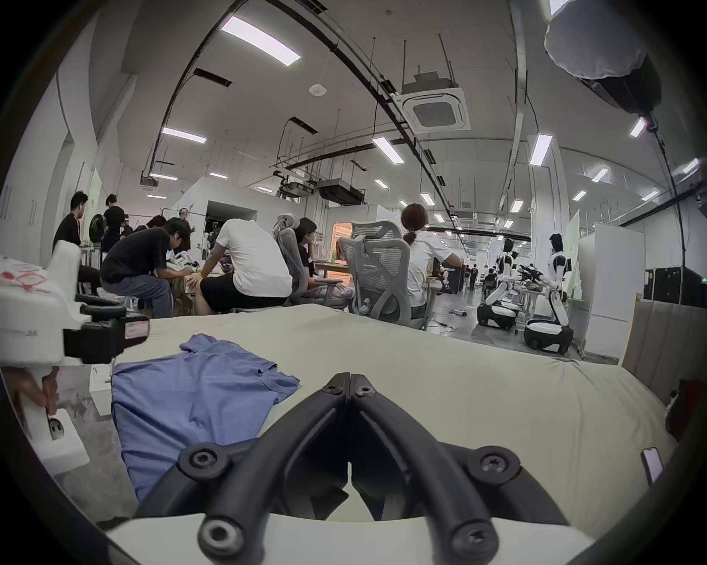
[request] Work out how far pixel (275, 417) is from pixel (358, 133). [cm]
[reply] Best guess: 605.0 centimetres.
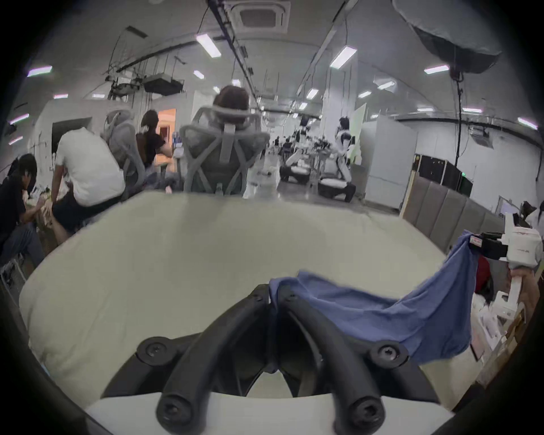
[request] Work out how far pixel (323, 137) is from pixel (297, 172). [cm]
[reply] Best guess: 116.0 centimetres.
